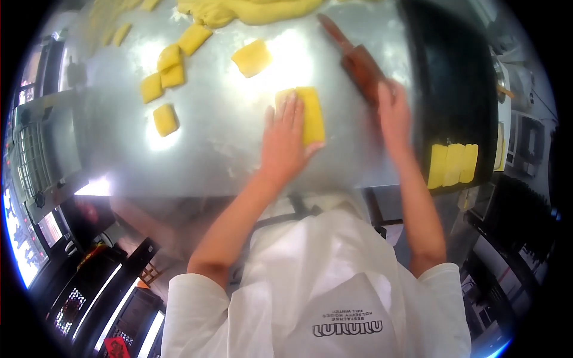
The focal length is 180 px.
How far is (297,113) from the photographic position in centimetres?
35.5

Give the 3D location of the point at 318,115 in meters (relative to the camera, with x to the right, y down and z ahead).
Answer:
(0.073, -0.123, 0.366)

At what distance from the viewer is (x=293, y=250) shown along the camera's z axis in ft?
0.845

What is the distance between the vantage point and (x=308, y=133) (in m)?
0.364

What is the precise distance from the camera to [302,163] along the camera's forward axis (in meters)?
0.368

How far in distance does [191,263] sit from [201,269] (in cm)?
2.4

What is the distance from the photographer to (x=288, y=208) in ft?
1.322

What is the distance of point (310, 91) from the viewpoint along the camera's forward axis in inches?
13.90

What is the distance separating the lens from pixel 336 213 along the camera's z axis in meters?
0.310

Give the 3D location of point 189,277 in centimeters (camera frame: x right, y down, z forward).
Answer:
(-15.4, 16.9, 23.7)

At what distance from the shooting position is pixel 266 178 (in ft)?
1.156

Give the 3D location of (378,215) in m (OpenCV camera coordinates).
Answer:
(0.447, 0.194, 0.766)

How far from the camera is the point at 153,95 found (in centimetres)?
34.9
